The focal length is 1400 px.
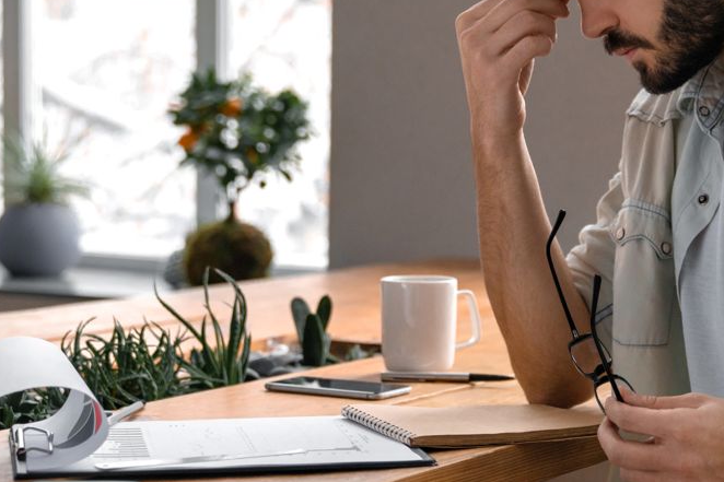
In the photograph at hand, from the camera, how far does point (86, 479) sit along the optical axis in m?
1.15

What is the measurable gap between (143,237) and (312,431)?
2933mm

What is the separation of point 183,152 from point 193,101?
26.8 inches

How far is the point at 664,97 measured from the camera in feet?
5.18

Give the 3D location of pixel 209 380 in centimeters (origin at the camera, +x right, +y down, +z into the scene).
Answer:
(-19, 17, 176)

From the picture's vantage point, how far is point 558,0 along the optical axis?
1.58 m

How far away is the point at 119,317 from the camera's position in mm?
2209

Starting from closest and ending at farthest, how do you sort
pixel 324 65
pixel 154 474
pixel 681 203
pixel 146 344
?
pixel 154 474, pixel 681 203, pixel 146 344, pixel 324 65

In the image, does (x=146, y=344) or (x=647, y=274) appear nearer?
(x=647, y=274)

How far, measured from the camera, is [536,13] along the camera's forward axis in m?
1.58

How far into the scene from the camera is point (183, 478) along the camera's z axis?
1.17 meters

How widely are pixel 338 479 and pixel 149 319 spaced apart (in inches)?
41.2

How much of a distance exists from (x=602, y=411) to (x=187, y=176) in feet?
9.10

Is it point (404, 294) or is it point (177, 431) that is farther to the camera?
point (404, 294)

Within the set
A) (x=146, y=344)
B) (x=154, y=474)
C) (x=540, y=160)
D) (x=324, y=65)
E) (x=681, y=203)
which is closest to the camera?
(x=154, y=474)

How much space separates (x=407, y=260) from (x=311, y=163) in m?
0.74

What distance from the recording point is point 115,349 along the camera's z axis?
179cm

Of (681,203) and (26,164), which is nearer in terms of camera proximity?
(681,203)

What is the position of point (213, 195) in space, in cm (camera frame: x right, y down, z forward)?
(-42, -13, 400)

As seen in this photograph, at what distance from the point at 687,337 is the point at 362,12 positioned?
1.86 meters

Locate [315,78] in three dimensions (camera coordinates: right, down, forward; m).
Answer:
(-0.13, -0.45, 3.88)

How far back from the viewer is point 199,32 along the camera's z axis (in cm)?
398

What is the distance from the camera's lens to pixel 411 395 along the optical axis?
1.55 meters
